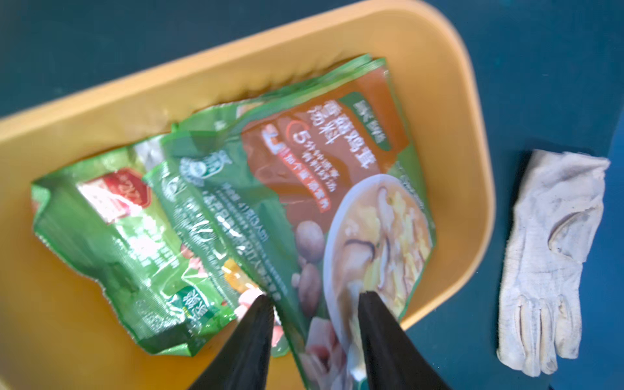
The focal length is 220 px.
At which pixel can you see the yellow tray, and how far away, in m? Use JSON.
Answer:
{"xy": [439, 101], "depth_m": 0.140}

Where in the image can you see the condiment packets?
(219,220)

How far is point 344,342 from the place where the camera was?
90 mm

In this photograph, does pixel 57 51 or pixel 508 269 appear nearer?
pixel 57 51

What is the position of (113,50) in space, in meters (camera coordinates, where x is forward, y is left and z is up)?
(0.130, 0.117, 0.075)

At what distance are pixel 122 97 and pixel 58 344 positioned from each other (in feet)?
0.355

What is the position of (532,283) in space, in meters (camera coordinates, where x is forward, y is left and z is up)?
(0.254, -0.257, -0.106)

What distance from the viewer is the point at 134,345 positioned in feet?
0.411

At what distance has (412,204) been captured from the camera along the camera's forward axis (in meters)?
0.132

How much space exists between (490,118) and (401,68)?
0.139 metres

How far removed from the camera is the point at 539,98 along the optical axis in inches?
9.27

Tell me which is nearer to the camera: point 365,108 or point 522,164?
point 365,108

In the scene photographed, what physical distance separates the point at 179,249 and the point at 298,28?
0.424 feet

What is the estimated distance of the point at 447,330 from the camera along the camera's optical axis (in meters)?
0.234

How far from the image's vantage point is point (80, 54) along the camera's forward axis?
12.6cm

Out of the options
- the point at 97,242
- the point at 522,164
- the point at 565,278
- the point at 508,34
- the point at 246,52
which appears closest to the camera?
the point at 246,52

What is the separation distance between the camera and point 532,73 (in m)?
0.228

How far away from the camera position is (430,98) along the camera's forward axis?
0.472 ft
